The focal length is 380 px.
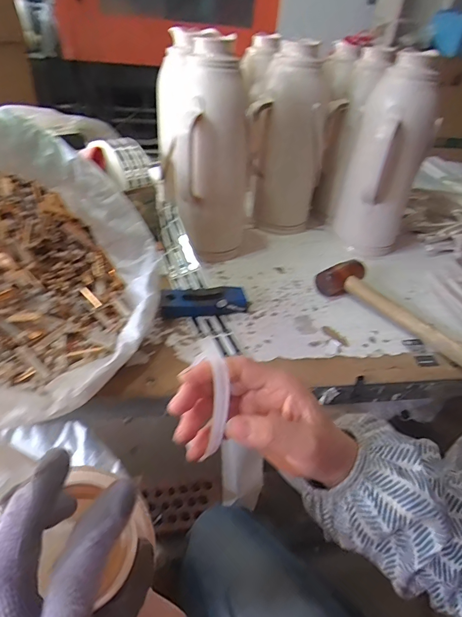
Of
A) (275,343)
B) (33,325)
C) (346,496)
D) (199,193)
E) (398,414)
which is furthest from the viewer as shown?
(398,414)

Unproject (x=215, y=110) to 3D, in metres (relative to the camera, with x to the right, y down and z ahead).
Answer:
(-0.025, -0.318, 0.609)

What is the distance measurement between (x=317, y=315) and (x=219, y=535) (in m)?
0.357

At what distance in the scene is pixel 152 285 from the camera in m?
0.520

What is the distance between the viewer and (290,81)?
0.725m

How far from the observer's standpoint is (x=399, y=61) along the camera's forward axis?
69.8 cm

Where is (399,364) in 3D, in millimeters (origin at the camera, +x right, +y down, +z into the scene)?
(248, 82, 558)

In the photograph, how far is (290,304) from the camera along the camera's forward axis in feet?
2.130

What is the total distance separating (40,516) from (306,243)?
2.503 ft

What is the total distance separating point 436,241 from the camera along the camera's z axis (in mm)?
871

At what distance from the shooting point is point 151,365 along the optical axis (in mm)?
511

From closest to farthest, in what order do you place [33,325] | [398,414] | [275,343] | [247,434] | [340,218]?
[247,434], [33,325], [275,343], [340,218], [398,414]

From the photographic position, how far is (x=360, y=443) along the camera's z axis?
0.279m

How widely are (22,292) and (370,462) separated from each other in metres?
0.461

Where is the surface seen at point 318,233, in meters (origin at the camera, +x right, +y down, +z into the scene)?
(0.203, -0.175, 0.884)

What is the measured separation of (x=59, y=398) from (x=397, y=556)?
13.52 inches

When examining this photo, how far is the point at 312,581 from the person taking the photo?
0.446m

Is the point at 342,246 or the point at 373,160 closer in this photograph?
the point at 373,160

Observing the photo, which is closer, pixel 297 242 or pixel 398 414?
pixel 297 242

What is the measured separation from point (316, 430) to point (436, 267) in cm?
69.0

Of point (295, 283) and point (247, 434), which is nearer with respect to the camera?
point (247, 434)

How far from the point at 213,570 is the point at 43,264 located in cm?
46.1

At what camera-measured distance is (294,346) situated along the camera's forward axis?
0.570m
